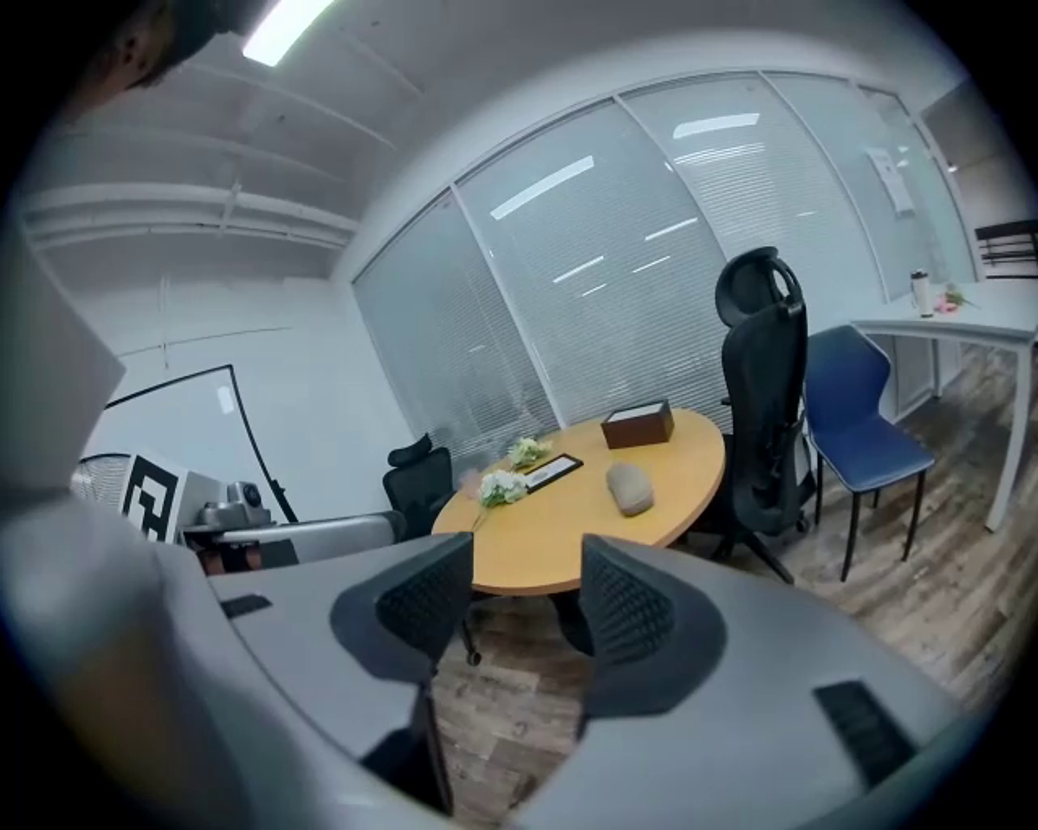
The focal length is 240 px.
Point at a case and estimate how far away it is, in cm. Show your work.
Position in the image: (630, 487)
Opposite edges: (611, 496), (648, 478)
Apparent span = √((648 - 611)² + (496 - 478)²) = 41 px
Actual span ≈ 8.3 cm
Distance from the camera = focal length · actual span / apparent span = 240 · 8.3 / 41 = 48.6 cm
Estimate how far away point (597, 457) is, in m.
0.77
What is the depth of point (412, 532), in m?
1.36
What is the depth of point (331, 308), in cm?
153.9
